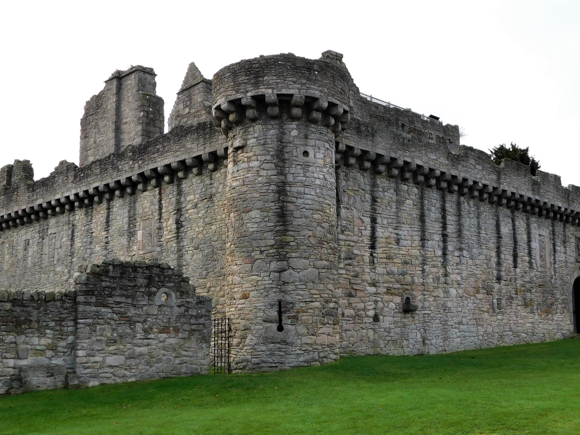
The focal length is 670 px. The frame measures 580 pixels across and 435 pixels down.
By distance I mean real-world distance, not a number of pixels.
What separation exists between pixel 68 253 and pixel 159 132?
6081 millimetres

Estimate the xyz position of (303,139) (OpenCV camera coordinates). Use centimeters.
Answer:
(35, -205, 1775)

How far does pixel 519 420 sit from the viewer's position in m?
9.82

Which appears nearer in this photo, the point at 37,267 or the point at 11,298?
the point at 11,298

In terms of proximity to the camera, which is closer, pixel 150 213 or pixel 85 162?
pixel 150 213

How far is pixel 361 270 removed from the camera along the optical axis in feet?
65.0

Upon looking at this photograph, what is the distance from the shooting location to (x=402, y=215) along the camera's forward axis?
21.5 metres

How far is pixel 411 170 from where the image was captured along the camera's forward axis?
2170 cm

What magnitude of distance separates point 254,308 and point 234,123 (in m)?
5.08

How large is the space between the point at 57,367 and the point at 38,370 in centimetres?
36

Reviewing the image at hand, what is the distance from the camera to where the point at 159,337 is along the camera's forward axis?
14.9 meters

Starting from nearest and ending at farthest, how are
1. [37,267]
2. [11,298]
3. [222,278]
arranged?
[11,298] → [222,278] → [37,267]

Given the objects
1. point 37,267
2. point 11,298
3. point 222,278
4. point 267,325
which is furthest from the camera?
point 37,267

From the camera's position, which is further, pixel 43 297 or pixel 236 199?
pixel 236 199

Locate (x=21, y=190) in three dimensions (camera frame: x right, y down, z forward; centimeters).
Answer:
(-1164, -115, 2950)

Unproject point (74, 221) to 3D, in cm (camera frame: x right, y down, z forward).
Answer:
(-838, 17, 2638)

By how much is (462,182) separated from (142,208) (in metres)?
11.1

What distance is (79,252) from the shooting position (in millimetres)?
25740

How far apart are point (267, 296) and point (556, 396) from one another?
719 centimetres

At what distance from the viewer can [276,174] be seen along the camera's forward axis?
17.4m

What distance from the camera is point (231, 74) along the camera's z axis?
58.9 feet

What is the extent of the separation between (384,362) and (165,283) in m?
6.20

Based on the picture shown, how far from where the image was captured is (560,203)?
1103 inches
